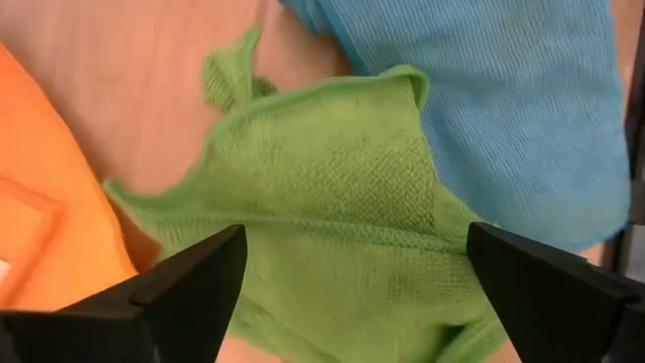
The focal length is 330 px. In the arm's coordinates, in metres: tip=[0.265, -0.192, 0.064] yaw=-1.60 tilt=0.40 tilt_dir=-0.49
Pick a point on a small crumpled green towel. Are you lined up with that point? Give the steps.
Small crumpled green towel: at (333, 192)
Where the gripper would land: (351, 239)
Gap right in the image ≈ -0.005 m
Gap up in the image ≈ 0.017 m
Image right, in the arm's axes = (cos(yaw), sin(yaw)) = (cos(-1.60), sin(-1.60)) = (-0.029, -1.000)
Image up, in the arm's axes = (-sin(yaw), cos(yaw)) = (1.000, -0.029)
Move = gap right * image right + gap up * image up = -0.005 * (-0.029, -1.000) + 0.017 * (1.000, -0.029) = (0.017, 0.005) m
Goal = tip + move = (0.265, -0.192) + (0.017, 0.005) = (0.282, -0.187) m
Length of the move = sqrt(0.017^2 + 0.005^2) = 0.018 m
Lined up (within 0.02 m)? 0.018 < 0.02, so yes
